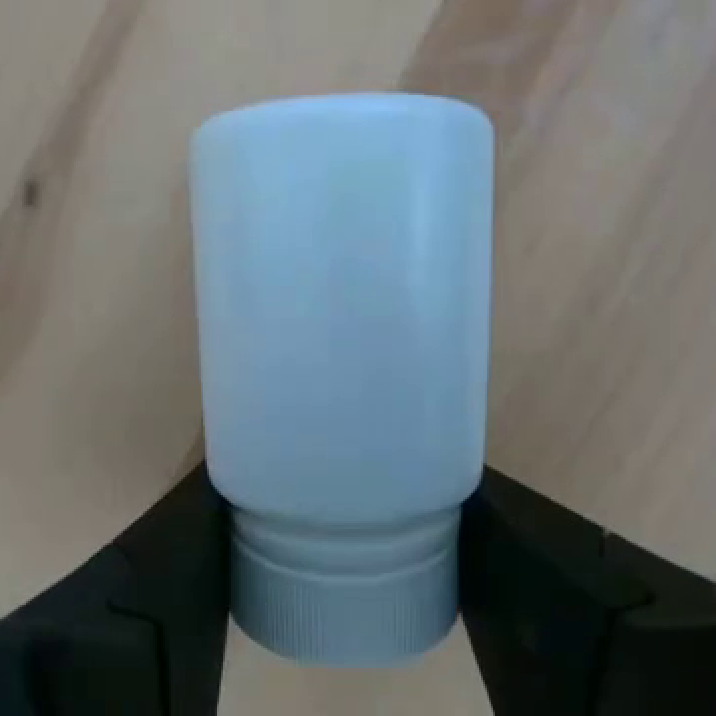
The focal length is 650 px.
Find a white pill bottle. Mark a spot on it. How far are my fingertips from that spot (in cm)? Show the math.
Where the fingertips would meet: at (329, 476), depth ≈ 11.0 cm
White pill bottle: at (341, 181), depth ≈ 7.2 cm
Forward = object depth - fingertip depth = 7.2 - 11.0 = -3.8 cm
Right of the fingertips ≈ -0.2 cm
Down from the fingertips ≈ -3.9 cm
Distance = √(forward² + right² + down²) = √((-3.8)² + (-0.2)² + (-3.9)²) = 5.4 cm
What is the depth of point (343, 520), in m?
0.078
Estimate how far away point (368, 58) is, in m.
0.103
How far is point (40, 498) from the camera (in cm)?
10.9
